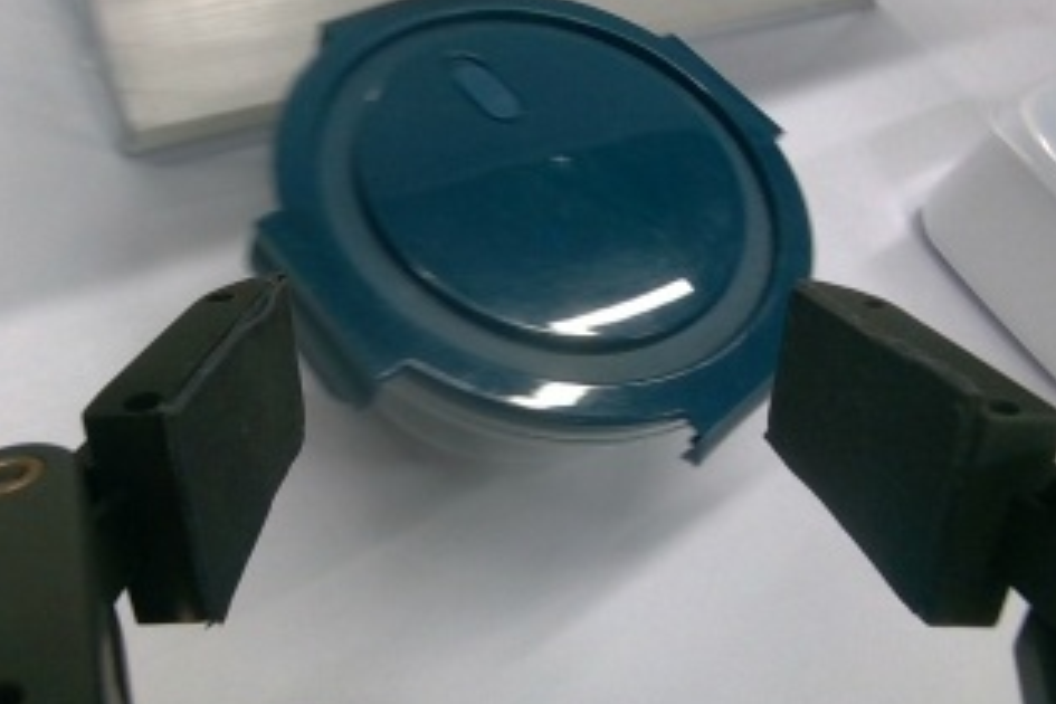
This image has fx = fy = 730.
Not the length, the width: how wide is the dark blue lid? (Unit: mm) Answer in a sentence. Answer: Side to side, the width of the dark blue lid is about 141 millimeters.
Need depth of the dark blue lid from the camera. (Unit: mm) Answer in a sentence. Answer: In this image, the depth of the dark blue lid is roughly 180 millimeters.
